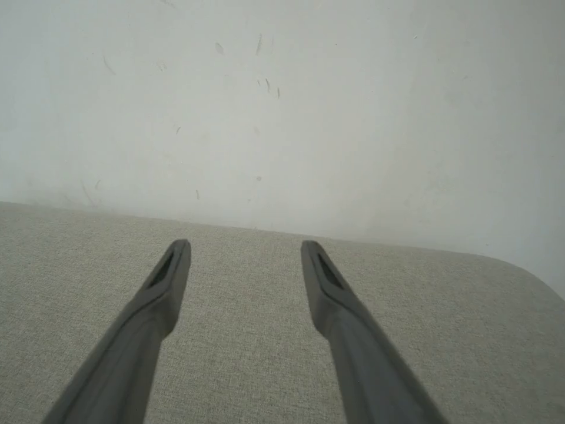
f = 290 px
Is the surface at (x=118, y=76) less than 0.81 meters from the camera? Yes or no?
yes

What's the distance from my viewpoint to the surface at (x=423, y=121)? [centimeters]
approximately 47 centimeters

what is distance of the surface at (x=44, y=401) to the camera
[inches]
approximately 8 inches

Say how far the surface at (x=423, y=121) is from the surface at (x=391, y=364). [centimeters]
approximately 48 centimeters

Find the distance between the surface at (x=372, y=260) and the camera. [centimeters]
approximately 42 centimeters

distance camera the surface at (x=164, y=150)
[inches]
approximately 21 inches

